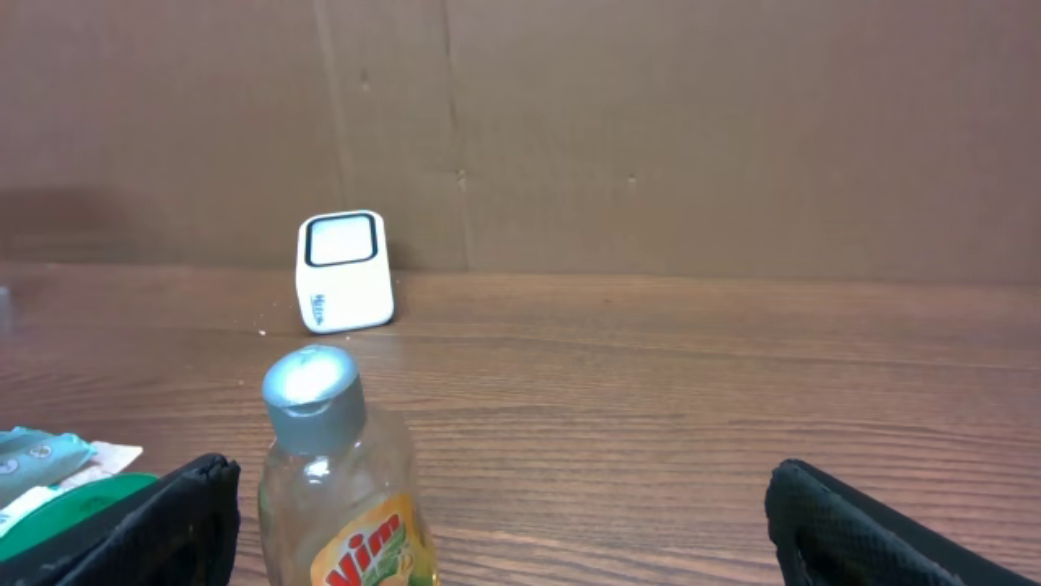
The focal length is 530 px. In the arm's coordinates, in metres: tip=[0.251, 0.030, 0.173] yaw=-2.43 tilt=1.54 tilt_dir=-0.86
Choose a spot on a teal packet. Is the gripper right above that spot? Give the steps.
Teal packet: pixel (41, 456)
Spot straight below the gripper: below the image
Error right in the image ≈ -0.313 m
Error up in the image ≈ 0.182 m
Image right, in the arm's axes = (cos(yaw), sin(yaw)) = (cos(-2.43), sin(-2.43)) = (-0.757, -0.653)
Image up, in the arm's axes = (-sin(yaw), cos(yaw)) = (0.653, -0.757)
Move = error right * image right + error up * image up = -0.313 * (-0.757, -0.653) + 0.182 * (0.653, -0.757) = (0.356, 0.067) m
Target = tip + move = (0.251, 0.030) + (0.356, 0.067) = (0.607, 0.097) m
Length of the move = sqrt(0.356^2 + 0.067^2) = 0.362 m
Lined up (within 0.02 m)? 0.362 >= 0.02, so no
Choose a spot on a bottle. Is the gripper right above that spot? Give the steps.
Bottle: pixel (345, 534)
Spot straight below the gripper: below the image
Error right in the image ≈ -0.062 m
Error up in the image ≈ 0.056 m
Image right, in the arm's axes = (cos(yaw), sin(yaw)) = (cos(-2.43), sin(-2.43)) = (-0.757, -0.653)
Image up, in the arm's axes = (-sin(yaw), cos(yaw)) = (0.653, -0.757)
Move = error right * image right + error up * image up = -0.062 * (-0.757, -0.653) + 0.056 * (0.653, -0.757) = (0.084, -0.002) m
Target = tip + move = (0.251, 0.030) + (0.084, -0.002) = (0.335, 0.028) m
Length of the move = sqrt(0.084^2 + (-0.002)^2) = 0.084 m
Lined up (within 0.02 m)? 0.084 >= 0.02, so no
